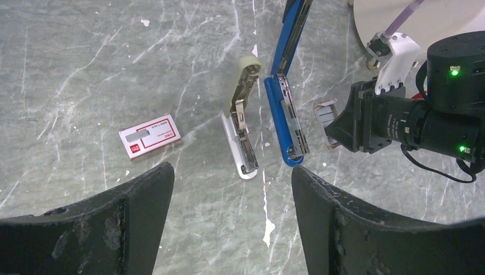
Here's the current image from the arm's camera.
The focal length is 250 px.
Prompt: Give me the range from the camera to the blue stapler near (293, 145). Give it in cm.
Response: 39 cm

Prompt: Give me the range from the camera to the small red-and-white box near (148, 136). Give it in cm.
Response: 32 cm

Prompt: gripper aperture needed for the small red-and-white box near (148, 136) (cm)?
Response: 4 cm

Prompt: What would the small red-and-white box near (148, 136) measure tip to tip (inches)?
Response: 3 in

